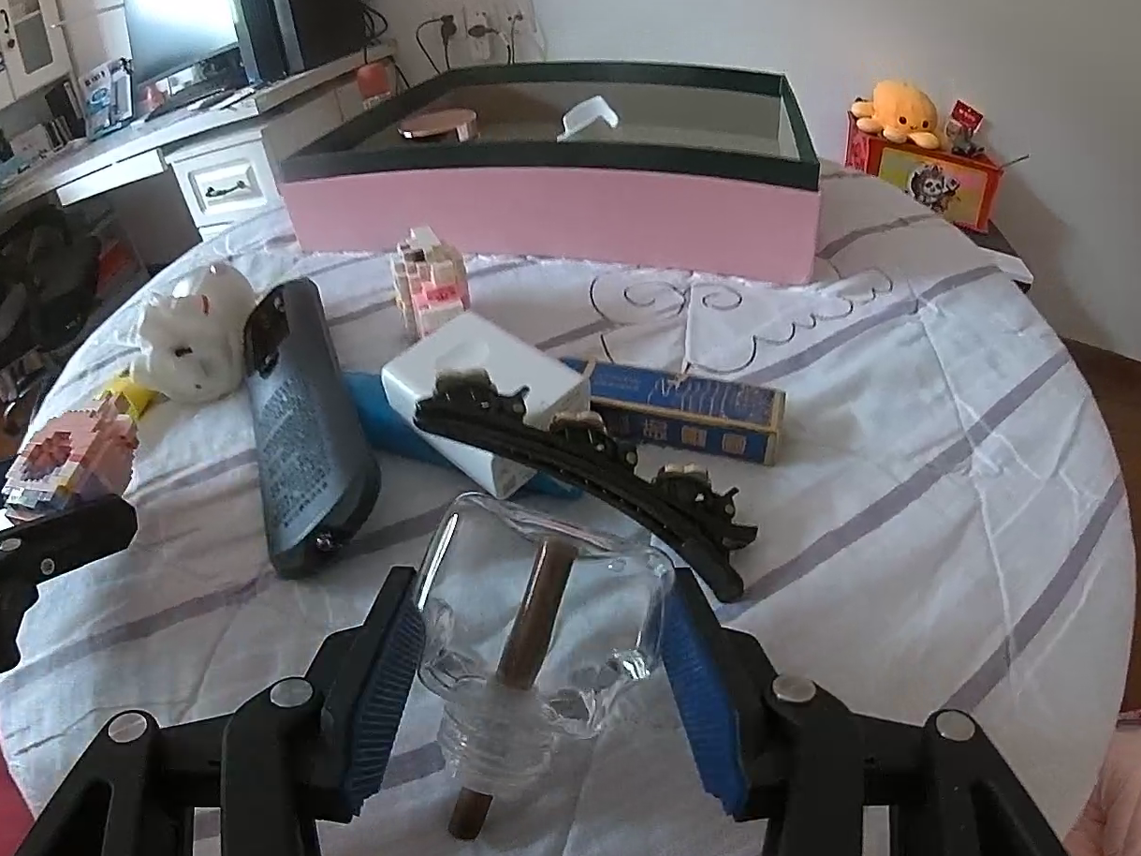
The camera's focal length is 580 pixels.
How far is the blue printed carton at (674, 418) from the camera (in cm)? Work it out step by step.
Physical span ≈ 2.3 cm
Edges: (670, 445), (682, 373)
Span in the image = √((682 - 670)² + (445 - 373)²) = 73 px
Depth = focal length × physical span / span in the image = 580 × 2.3 / 73 = 18.3 cm
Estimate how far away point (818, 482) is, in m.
0.157
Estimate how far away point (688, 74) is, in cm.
36.8
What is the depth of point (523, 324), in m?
0.231
